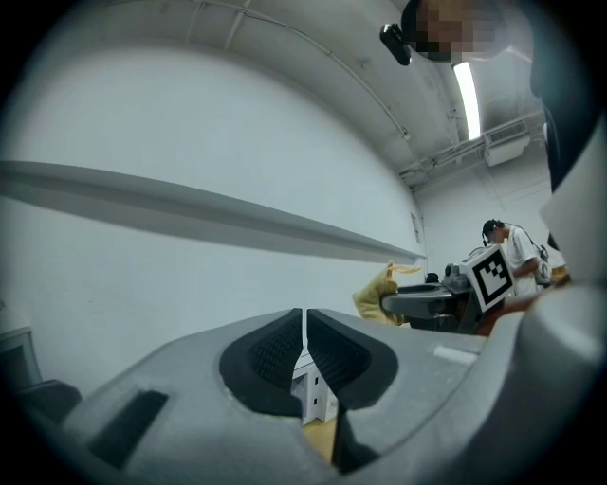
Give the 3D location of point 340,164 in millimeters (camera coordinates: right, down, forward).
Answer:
(303, -625, 1065)

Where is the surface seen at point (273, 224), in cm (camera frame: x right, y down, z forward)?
(-16.7, -8.9, 78.3)

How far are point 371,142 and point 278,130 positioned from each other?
190.0cm

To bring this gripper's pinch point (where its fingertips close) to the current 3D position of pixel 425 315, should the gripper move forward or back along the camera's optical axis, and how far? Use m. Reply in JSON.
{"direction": "forward", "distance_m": 0.034}

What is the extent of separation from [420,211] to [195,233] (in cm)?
391.7

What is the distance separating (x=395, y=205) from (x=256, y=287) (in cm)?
195.8

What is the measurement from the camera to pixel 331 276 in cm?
95.2

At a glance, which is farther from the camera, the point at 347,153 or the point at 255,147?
the point at 347,153

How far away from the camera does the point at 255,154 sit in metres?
0.611

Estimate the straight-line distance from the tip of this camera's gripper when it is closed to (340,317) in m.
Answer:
0.027

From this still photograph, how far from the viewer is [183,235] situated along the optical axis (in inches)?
19.99

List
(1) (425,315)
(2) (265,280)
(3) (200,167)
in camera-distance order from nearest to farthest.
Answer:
(1) (425,315), (3) (200,167), (2) (265,280)

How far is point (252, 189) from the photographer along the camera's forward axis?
569 millimetres

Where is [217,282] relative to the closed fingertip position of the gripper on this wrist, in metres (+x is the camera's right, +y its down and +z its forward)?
(-0.381, 0.129, 0.444)

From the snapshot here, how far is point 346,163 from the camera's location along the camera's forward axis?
3.718 ft

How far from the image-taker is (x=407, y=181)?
2.714 m

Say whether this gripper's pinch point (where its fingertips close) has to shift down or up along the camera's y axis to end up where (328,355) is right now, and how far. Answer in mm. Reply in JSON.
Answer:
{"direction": "down", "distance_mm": 23}

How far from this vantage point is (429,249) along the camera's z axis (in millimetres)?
2480

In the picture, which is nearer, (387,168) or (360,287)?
(360,287)

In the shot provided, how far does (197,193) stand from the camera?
0.464m

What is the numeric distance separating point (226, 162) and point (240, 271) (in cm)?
48.7

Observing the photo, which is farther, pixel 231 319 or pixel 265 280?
pixel 265 280

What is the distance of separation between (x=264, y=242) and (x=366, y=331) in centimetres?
70.4

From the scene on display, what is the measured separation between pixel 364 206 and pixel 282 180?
77.1 centimetres

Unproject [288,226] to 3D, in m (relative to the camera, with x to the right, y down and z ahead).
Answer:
(-0.088, -0.084, 0.841)

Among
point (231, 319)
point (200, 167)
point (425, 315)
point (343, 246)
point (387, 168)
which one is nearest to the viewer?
point (425, 315)

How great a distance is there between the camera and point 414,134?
171.3 centimetres
